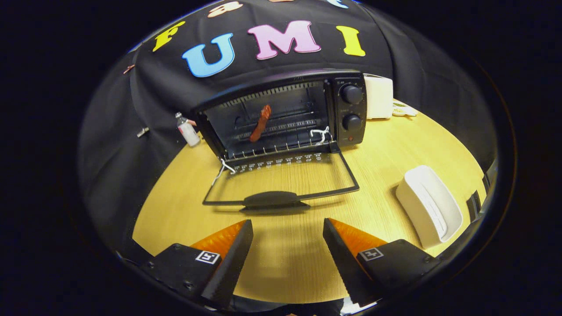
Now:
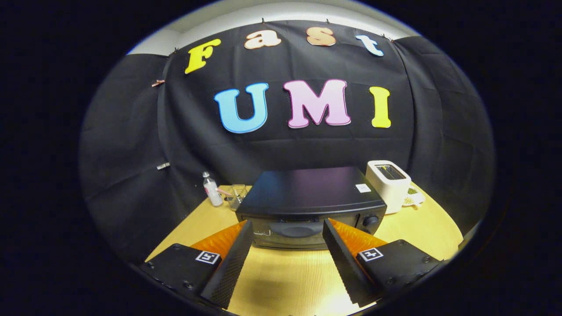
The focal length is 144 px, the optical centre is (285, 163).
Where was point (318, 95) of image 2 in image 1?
[283, 32]
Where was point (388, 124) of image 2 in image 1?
[363, 54]
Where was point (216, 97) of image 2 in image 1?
[183, 55]
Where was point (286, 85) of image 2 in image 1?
[250, 30]
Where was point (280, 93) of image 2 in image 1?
[245, 37]
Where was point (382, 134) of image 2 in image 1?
[358, 61]
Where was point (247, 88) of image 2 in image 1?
[213, 41]
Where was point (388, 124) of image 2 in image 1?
[362, 54]
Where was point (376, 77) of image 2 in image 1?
[343, 21]
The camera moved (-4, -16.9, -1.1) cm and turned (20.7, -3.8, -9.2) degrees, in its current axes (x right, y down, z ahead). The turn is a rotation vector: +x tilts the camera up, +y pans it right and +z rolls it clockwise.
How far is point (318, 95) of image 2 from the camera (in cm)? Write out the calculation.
In image 1: (283, 32)
Lens distortion: too large to triangulate
Depth ≈ 69.7 cm
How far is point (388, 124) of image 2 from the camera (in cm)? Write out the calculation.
In image 1: (362, 54)
Lens distortion: too large to triangulate
Depth ≈ 70.9 cm
